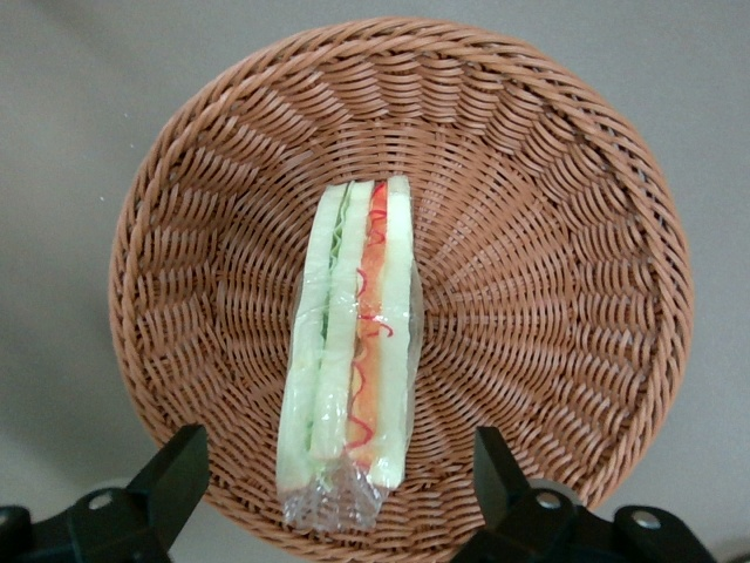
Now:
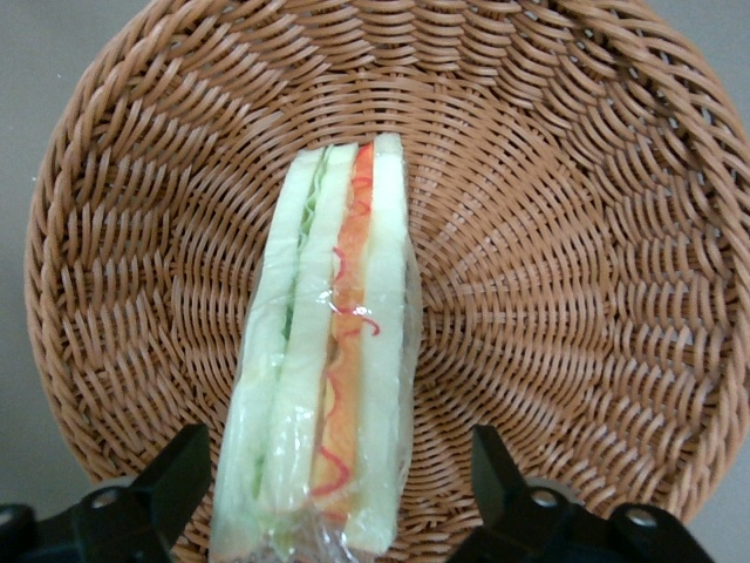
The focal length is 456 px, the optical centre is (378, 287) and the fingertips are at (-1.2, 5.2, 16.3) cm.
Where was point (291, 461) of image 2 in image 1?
[334, 424]
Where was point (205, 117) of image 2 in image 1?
[251, 156]
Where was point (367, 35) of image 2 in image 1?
[383, 96]
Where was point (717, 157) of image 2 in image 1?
[647, 206]
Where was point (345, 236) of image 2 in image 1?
[366, 260]
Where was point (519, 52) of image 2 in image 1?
[502, 115]
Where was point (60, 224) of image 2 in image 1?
[139, 243]
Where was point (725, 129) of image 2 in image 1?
[654, 186]
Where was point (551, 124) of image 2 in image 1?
[528, 168]
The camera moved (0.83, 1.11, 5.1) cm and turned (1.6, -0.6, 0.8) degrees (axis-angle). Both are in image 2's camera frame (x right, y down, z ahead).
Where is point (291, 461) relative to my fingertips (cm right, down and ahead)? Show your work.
In image 1: (334, 424)
Lens distortion: small
Corrected for the turn = (334, 424) rotated by (-1.6, 0.6, -0.8) degrees = (340, 438)
Disparity in x = 340 - 291 = 49 px
Pixels from centre = 340 - 378 = -38 px
Depth = (focal length * move right - pixels from centre * move ahead) / disparity = (456 * 0.83 - (-38) * 5.1) / 49 = (378.48 - (-193.8)) / 49 = 572.28 / 49 = 11.7 cm
Right of the camera = (x - centre x) * depth / focal length = (291 - 378) * 11.7 / 456 = -2.2 cm
Down from the camera = (y - centre y) * depth / focal length = (461 - 287) * 11.7 / 456 = 4.5 cm
Offset = (right, down, depth) - fingertips = (-2.2, 4.5, 11.7) - (-1.2, 5.2, 16.3) = (-1.0, -0.7, -4.6) cm
Between the fingers? maybe
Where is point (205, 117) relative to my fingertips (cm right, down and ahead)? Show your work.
In image 1: (251, 156)
Lens distortion: small
Corrected for the turn = (251, 156) rotated by (-1.6, 0.6, -0.8) degrees = (255, 172)
Disparity in y = 172 - 117 = 55 px
Pixels from centre = 172 - 287 = -115 px
Depth = (focal length * move down - pixels from centre * move ahead) / disparity = (456 * 1.11 - (-115) * 5.1) / 55 = (506.16 - (-586.5)) / 55 = 1092.66 / 55 = 19.9 cm
Right of the camera = (x - centre x) * depth / focal length = (205 - 378) * 19.9 / 456 = -7.5 cm
Down from the camera = (y - centre y) * depth / focal length = (117 - 287) * 19.9 / 456 = -7.4 cm
Offset = (right, down, depth) - fingertips = (-7.5, -7.4, 19.9) - (-1.2, 5.2, 16.3) = (-6.3, -12.6, 3.6) cm
Between the fingers? no
